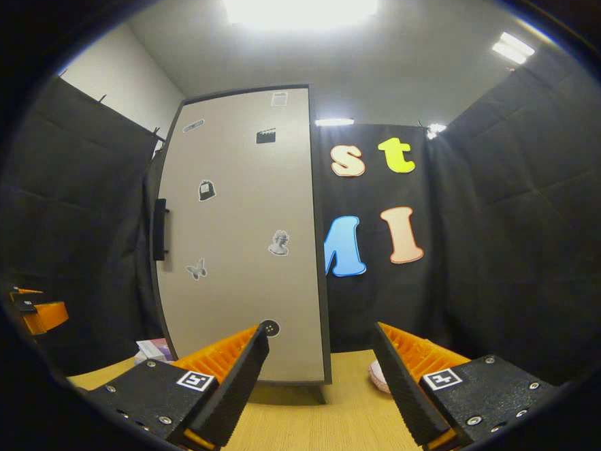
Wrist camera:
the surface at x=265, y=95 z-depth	45.6 cm
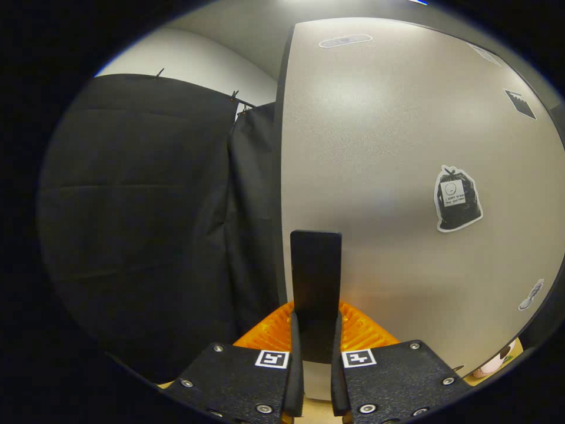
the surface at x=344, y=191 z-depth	13.1 cm
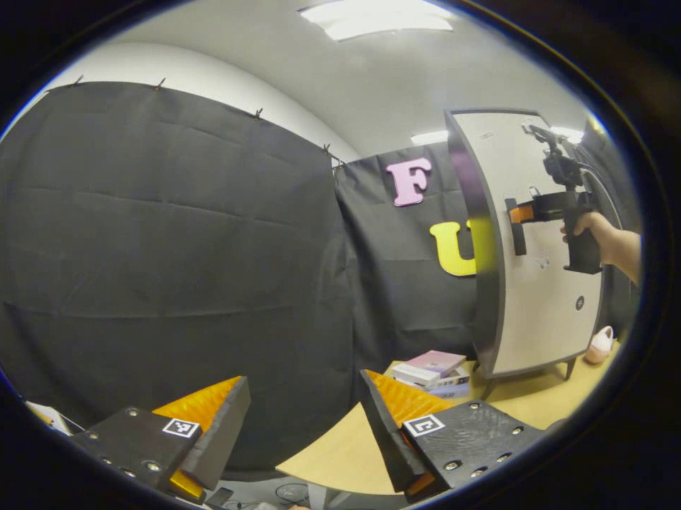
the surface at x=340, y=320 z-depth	117.6 cm
